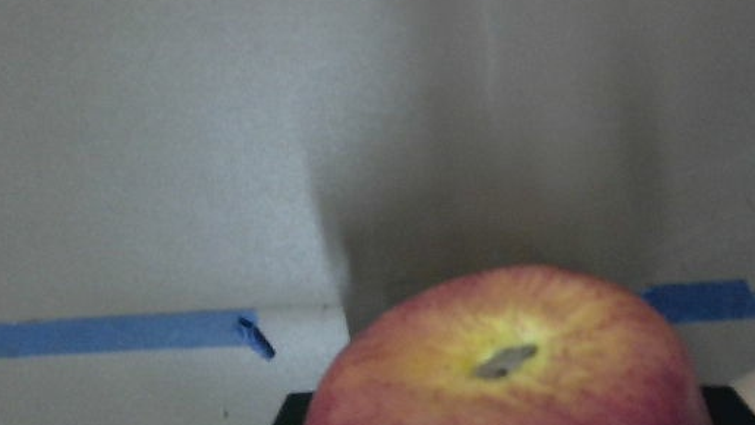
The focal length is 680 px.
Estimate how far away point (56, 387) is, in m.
0.171
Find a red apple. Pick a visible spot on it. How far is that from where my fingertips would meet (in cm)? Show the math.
Where the fingertips would meet: at (506, 411), depth ≈ 16.0 cm
Red apple: at (529, 392), depth ≈ 10.4 cm
Ahead = object depth - fingertip depth = 10.4 - 16.0 = -5.6 cm
Right of the fingertips ≈ -0.1 cm
Down from the fingertips ≈ -2.3 cm
Total distance = √(ahead² + right² + down²) = √((-5.6)² + (-0.1)² + (-2.3)²) = 6.1 cm
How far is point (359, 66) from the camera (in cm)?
13.7
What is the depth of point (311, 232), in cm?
15.0
